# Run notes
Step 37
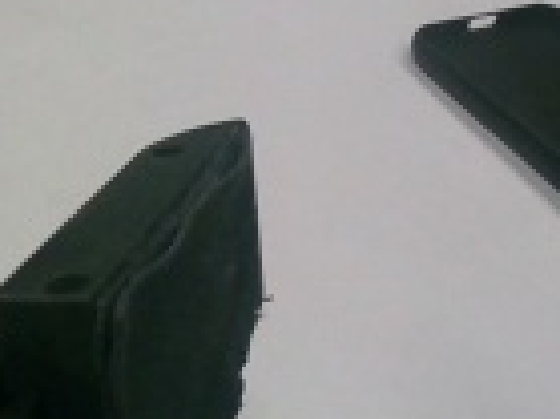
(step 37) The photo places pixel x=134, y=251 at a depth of 75 mm.
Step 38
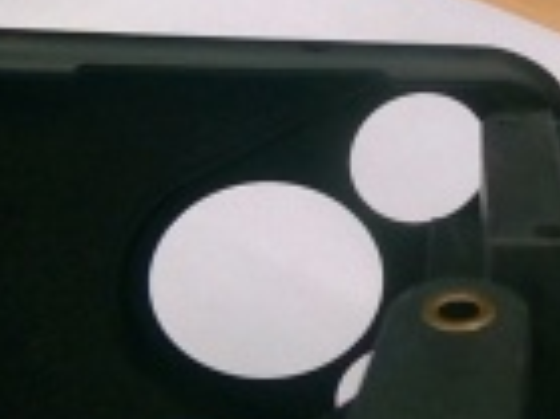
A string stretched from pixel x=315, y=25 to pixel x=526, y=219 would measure 327 mm.
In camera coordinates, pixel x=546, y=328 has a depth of 76 mm.
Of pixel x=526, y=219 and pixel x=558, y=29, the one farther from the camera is pixel x=558, y=29.
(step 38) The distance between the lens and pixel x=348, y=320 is 285 mm.
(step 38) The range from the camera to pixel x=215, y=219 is 317 mm.
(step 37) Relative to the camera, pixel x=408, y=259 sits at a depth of 241 mm.
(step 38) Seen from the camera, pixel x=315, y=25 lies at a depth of 395 mm.
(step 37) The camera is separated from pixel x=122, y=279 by 71 mm.
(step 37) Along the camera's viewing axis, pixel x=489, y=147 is 282 mm out.
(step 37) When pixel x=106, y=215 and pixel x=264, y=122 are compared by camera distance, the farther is pixel x=264, y=122.
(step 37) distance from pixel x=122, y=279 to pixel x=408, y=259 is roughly 177 mm
